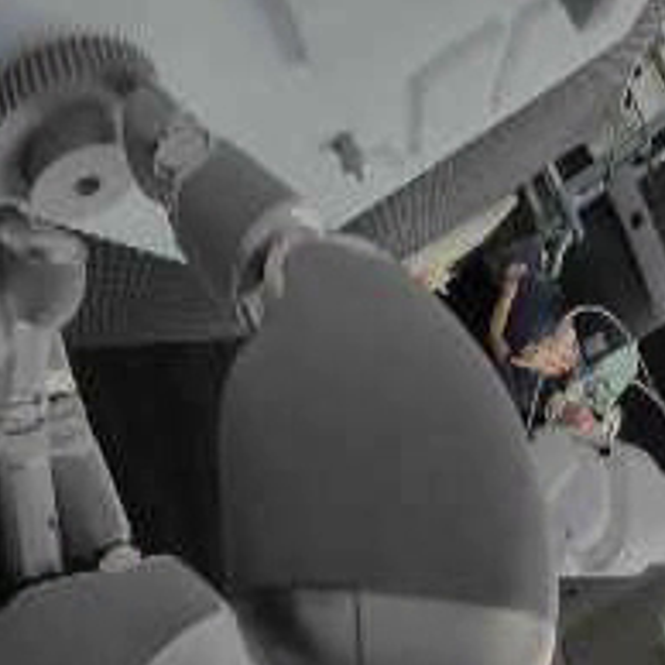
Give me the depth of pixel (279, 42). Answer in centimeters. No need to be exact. 14 centimetres
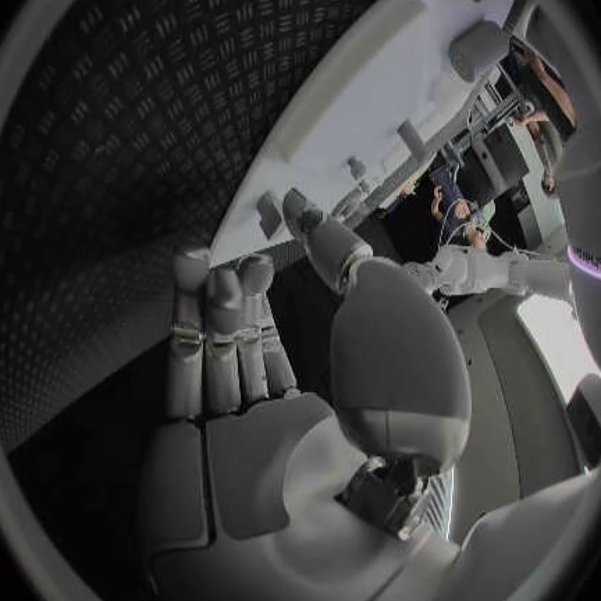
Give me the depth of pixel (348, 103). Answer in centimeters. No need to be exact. 8 centimetres
